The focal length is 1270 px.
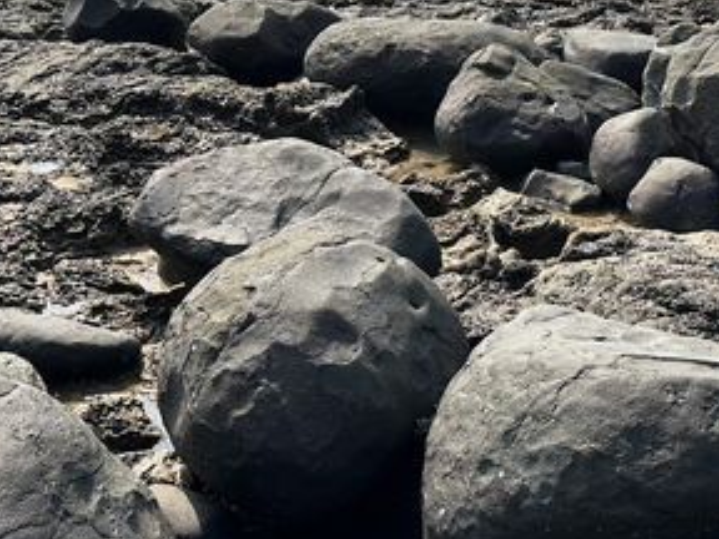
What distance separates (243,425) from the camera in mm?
3772

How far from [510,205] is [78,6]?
17.0 feet

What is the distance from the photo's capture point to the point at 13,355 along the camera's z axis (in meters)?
4.73

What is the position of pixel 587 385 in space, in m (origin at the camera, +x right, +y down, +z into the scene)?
(0.59, 0.30, 3.32)

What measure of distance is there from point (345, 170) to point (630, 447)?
268 cm

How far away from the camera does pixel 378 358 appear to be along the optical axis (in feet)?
12.5

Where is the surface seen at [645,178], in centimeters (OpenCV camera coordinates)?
(141, -45, 622)

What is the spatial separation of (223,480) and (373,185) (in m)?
1.95

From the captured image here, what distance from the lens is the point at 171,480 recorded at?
424cm

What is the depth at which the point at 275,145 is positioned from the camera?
5.93 metres

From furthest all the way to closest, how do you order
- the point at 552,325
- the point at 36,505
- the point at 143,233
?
the point at 143,233, the point at 552,325, the point at 36,505

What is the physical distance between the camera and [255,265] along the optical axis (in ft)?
13.7

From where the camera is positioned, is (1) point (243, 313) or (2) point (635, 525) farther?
(1) point (243, 313)

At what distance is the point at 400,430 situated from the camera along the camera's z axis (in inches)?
150

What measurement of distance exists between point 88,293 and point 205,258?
2.04 ft

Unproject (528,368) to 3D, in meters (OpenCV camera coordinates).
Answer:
(0.46, 0.26, 3.45)

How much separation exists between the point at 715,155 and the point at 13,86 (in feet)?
16.3

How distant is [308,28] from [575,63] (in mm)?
1986

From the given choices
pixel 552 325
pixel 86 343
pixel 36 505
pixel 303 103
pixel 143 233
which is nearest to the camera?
pixel 36 505

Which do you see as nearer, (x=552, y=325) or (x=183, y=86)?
(x=552, y=325)

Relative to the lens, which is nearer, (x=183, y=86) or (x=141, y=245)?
(x=141, y=245)

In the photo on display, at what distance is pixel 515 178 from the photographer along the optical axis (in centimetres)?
707

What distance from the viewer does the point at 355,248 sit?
165 inches
